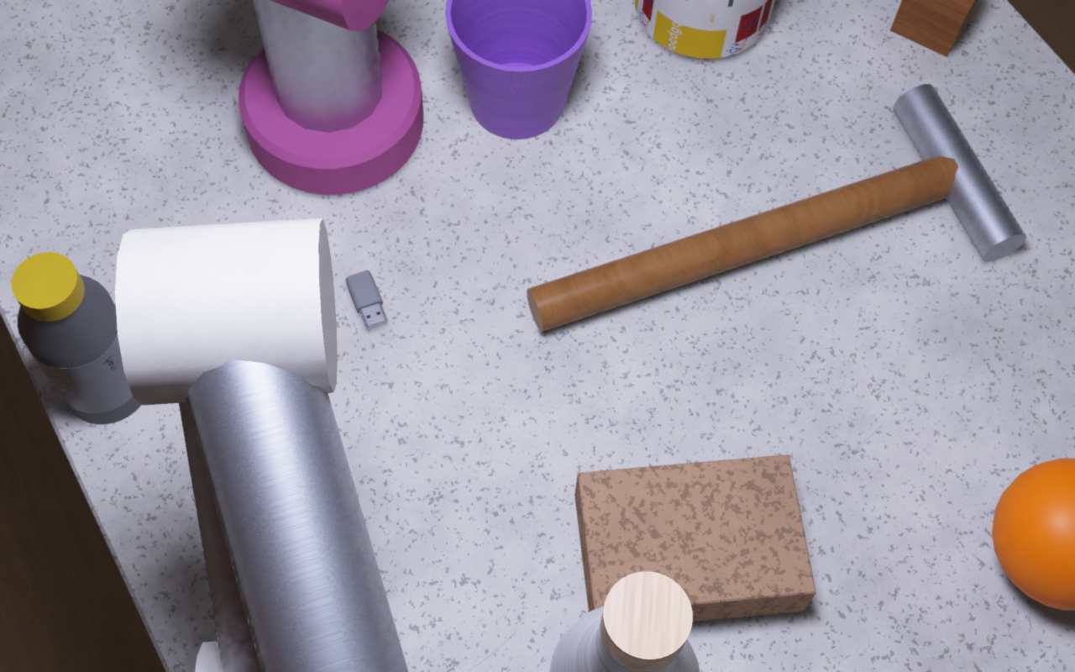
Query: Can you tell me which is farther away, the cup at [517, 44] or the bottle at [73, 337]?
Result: the cup
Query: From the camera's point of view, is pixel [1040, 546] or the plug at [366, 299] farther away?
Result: the plug at [366, 299]
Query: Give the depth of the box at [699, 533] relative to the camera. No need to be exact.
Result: around 688 mm
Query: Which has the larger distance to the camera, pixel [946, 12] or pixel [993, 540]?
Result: pixel [946, 12]
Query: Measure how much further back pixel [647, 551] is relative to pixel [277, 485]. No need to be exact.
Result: around 211 mm
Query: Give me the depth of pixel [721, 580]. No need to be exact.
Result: around 678 mm
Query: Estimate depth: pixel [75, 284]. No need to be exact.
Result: around 648 mm
